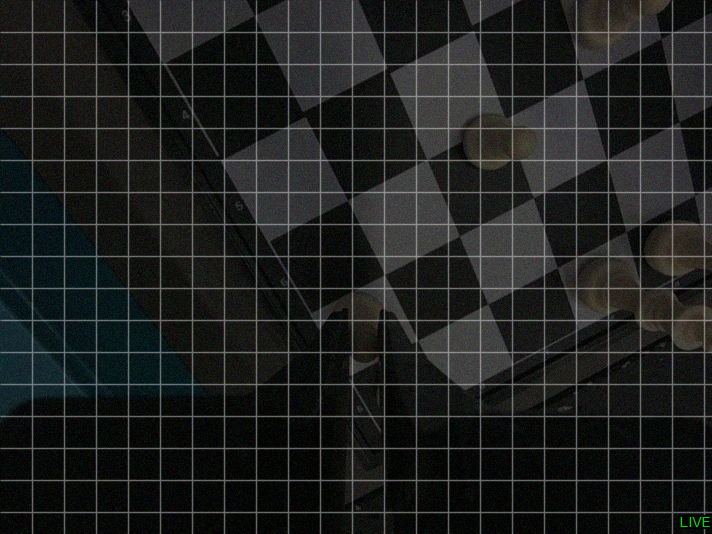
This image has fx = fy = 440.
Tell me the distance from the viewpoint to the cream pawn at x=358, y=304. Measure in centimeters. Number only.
16.3

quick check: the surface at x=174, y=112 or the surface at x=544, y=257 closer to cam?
surface at x=174, y=112

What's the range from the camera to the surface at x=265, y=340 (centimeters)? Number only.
20.7

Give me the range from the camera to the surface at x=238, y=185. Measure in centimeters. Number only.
16.5

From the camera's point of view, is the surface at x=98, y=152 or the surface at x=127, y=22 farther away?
surface at x=98, y=152

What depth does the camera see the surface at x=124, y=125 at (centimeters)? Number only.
17.2

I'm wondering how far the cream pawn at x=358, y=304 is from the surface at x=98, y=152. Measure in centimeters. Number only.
12.2

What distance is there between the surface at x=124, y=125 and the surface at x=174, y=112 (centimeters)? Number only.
3.3

